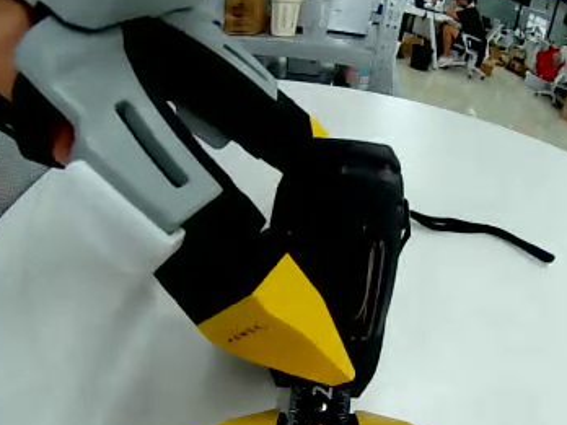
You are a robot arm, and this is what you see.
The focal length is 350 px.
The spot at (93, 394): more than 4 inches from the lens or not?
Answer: Yes
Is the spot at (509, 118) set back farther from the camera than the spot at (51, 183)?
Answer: Yes
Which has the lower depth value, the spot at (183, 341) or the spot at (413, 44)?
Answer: The spot at (183, 341)
